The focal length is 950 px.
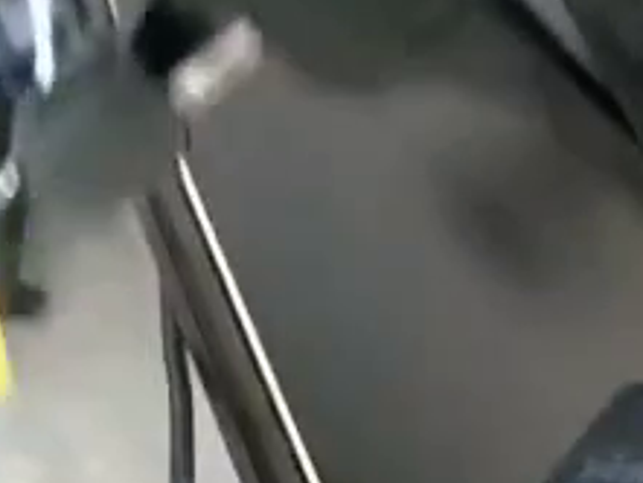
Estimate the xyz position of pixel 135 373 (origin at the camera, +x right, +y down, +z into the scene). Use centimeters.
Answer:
(-5.4, 4.1, 31.4)

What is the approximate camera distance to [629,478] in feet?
0.240

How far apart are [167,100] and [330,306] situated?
103 mm

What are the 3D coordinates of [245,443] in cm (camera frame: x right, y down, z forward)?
(-2.0, 5.7, 28.0)

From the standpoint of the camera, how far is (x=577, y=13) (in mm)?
179

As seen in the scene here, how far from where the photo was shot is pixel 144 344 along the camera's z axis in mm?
313

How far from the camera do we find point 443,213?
248 millimetres

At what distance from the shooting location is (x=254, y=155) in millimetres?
297

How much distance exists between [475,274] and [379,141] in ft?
0.164

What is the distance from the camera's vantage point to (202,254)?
302 mm

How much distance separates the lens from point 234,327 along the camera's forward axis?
28.9 centimetres

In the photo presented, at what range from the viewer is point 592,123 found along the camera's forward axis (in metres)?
0.202

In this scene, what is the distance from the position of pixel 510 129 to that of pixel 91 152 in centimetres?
10.3

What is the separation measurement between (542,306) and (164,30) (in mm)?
105

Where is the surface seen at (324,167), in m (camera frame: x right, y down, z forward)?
(0.002, -0.021, 0.278)

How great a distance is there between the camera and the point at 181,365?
30.1 centimetres

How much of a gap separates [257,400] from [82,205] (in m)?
0.106
